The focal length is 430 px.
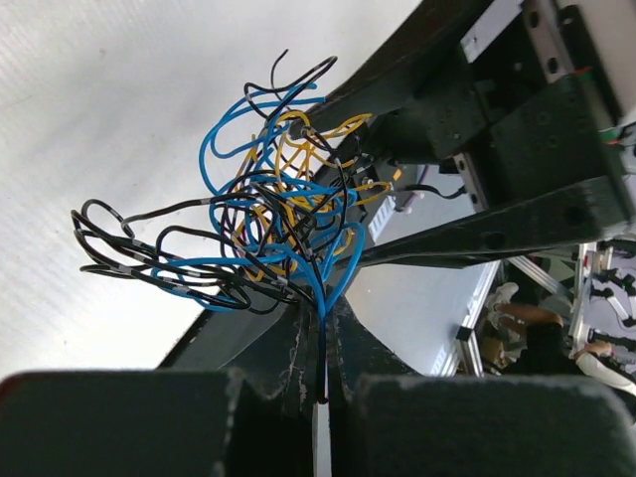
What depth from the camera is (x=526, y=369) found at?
2876mm

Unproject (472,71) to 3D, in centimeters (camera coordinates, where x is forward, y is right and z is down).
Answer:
(19.5, 7.1, -7.7)

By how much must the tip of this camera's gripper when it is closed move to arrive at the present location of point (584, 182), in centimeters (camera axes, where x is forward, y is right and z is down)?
(0.1, 9.5, -4.1)

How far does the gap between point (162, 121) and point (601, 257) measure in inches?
148.38

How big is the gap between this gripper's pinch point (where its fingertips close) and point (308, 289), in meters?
0.017

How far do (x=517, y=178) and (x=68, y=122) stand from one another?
23.0 cm

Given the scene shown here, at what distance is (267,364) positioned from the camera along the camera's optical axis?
0.259 ft

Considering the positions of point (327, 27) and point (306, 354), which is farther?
point (327, 27)

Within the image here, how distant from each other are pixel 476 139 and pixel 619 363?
3.604m

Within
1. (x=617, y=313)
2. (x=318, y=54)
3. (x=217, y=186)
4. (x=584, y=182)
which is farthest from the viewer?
(x=617, y=313)

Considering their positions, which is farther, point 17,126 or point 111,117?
point 111,117

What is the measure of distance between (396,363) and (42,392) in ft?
0.200

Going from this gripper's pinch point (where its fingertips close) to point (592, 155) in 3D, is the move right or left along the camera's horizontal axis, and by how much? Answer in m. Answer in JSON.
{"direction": "right", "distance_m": 0.099}

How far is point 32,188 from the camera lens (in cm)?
22.3

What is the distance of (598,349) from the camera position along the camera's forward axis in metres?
2.903

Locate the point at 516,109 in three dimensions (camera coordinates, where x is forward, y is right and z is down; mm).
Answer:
(179, 84, -54)

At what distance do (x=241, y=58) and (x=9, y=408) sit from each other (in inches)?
12.77

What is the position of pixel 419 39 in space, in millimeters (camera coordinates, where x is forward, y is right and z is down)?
(185, 44, -86)

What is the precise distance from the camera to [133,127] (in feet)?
0.857

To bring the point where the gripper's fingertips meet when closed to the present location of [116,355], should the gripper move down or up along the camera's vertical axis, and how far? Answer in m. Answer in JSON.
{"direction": "down", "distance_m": 0.054}

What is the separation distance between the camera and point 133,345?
0.926 ft

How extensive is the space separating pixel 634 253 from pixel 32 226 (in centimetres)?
369.7

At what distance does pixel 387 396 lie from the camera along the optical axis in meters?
0.032

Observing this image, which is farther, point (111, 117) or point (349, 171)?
point (349, 171)

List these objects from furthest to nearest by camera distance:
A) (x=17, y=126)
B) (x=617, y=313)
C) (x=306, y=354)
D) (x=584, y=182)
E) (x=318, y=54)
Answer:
(x=617, y=313), (x=318, y=54), (x=17, y=126), (x=584, y=182), (x=306, y=354)

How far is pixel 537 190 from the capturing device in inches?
6.96

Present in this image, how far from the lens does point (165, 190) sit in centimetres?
28.5
